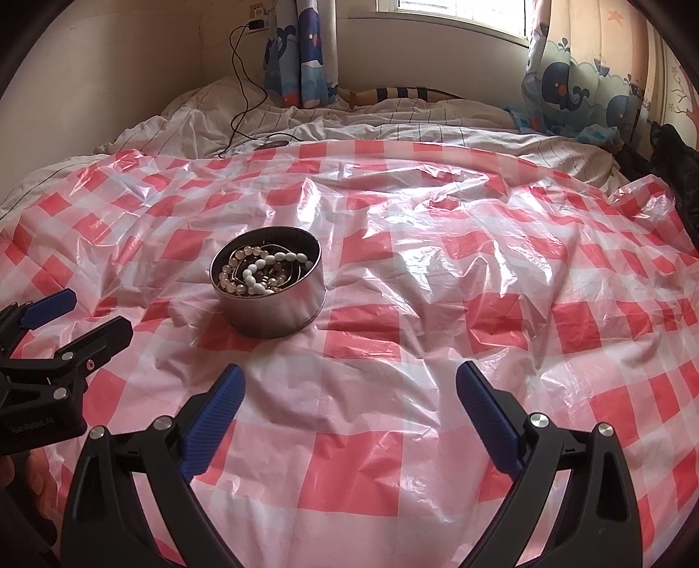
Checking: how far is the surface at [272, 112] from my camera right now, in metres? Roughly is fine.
0.66 metres
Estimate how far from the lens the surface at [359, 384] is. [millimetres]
178 millimetres
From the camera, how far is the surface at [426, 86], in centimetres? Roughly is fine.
77 centimetres
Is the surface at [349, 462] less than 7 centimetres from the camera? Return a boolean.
False
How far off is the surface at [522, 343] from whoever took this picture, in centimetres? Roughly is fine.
18 centimetres
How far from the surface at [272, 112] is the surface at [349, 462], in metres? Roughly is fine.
0.87 metres
